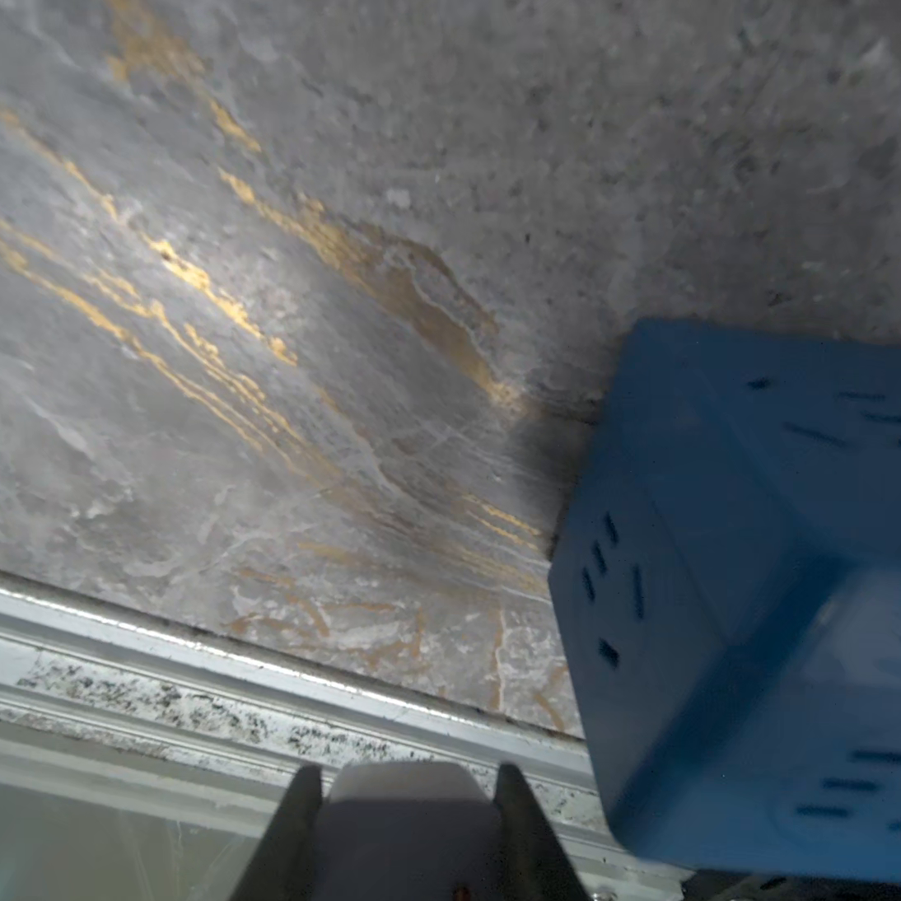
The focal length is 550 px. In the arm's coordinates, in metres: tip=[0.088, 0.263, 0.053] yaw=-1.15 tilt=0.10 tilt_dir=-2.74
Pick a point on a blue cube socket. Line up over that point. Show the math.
Blue cube socket: at (886, 599)
Going straight down, the gripper lands at: (419, 801)
Gap right in the picture ≈ 0.047 m
Gap up in the picture ≈ 0.056 m
Picture right, in the arm's axes = (cos(yaw), sin(yaw)) = (cos(-1.15), sin(-1.15)) = (0.408, -0.913)
Picture up, in the arm's axes = (-sin(yaw), cos(yaw)) = (0.913, 0.408)
Move = gap right × picture right + gap up × picture up = 0.047 × (0.408, -0.913) + 0.056 × (0.913, 0.408) = (0.070, -0.020) m
Goal = tip + move = (0.088, 0.263) + (0.070, -0.020) = (0.158, 0.243) m
Distance to move = √(0.070² + (-0.020)²) = 0.073 m
Lined up before the move (within 0.02 m)? 0.073 ≥ 0.02, so no
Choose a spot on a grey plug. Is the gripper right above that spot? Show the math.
Grey plug: at (403, 856)
Going straight down, the gripper lands at: (419, 801)
Gap right in the picture ≈ -0.002 m
Gap up in the picture ≈ 0.012 m (as if seen from straight overhead; perspective puts the point's pixel below the landing spot)
Picture right, in the arm's axes = (cos(yaw), sin(yaw)) = (cos(-1.15), sin(-1.15)) = (0.408, -0.913)
Picture up, in the arm's axes = (-sin(yaw), cos(yaw)) = (0.913, 0.408)
Move = gap right × picture right + gap up × picture up = -0.002 × (0.408, -0.913) + 0.012 × (0.913, 0.408) = (0.010, 0.007) m
Goal = tip + move = (0.088, 0.263) + (0.010, 0.007) = (0.098, 0.270) m
Distance to move = √(0.010² + 0.007²) = 0.012 m
Lined up (within 0.02 m)? 0.012 < 0.02, so yes
